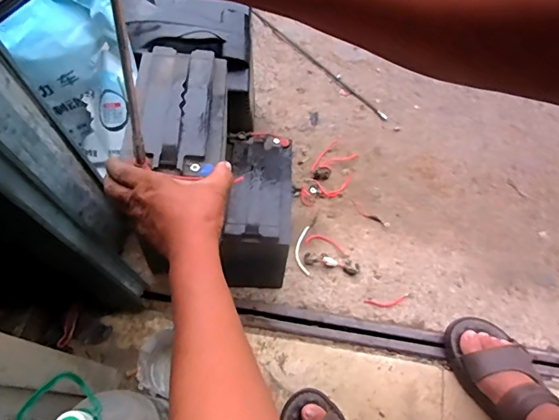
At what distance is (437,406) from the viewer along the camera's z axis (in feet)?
2.369

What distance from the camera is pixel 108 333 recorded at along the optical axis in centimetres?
76.8

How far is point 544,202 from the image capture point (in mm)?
974

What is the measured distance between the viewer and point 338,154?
40.09 inches

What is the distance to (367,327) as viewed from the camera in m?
0.788

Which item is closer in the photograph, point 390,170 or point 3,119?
point 3,119

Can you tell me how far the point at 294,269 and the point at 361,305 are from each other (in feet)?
0.463

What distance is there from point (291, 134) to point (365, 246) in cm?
34.7

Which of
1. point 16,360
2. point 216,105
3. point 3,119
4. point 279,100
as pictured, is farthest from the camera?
point 279,100

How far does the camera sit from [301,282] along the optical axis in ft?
2.703

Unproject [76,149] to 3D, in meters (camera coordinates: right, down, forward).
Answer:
(-0.288, -0.084, 0.652)

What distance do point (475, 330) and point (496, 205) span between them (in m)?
0.349

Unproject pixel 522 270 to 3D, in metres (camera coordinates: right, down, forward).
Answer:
(0.479, 0.120, 0.860)

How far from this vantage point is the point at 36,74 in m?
0.650

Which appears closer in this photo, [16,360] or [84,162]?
[16,360]

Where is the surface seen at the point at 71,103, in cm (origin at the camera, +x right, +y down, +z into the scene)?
(-32.6, -16.7, 72.7)

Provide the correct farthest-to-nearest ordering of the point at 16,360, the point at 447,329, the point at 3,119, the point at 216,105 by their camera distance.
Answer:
the point at 447,329, the point at 216,105, the point at 3,119, the point at 16,360

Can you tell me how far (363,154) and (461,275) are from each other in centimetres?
34.2

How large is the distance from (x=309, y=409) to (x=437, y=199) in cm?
51.8

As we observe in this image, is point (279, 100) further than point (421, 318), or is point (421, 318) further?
point (279, 100)

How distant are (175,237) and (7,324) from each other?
49.5cm

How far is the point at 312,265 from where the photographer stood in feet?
2.748

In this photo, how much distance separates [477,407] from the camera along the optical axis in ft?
2.349
